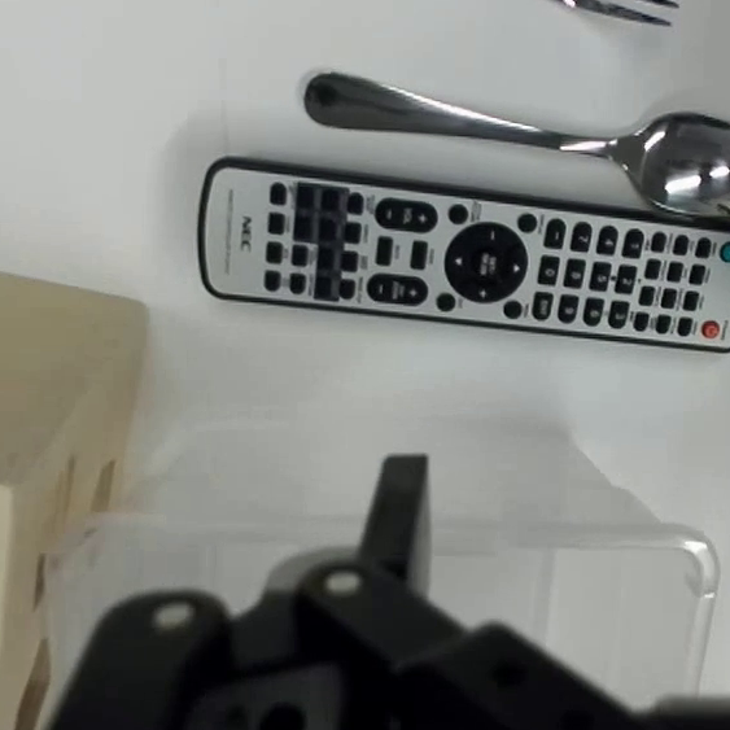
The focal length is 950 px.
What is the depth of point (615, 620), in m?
0.323
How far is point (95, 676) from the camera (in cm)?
9.8
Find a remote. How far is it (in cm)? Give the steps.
Pixel: (344, 241)
Edge pixels: (470, 324), (487, 194)
Size in the image = sqrt((487 - 470)^2 + (324 - 194)^2) = 131 px
Real size ≈ 4.8 cm
Distance from the camera = focal length * real size / size in the image = 950 * 4.8 / 131 = 34.8 cm
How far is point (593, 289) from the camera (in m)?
0.359
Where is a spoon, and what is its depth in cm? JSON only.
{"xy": [700, 164], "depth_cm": 35.0}
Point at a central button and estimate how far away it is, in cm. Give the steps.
Pixel: (488, 261)
Edge pixels: (445, 262), (527, 262)
Size in the image = 527 - 445 = 82 px
Real size ≈ 3.0 cm
Distance from the camera = focal length * real size / size in the image = 950 * 3.0 / 82 = 34.8 cm
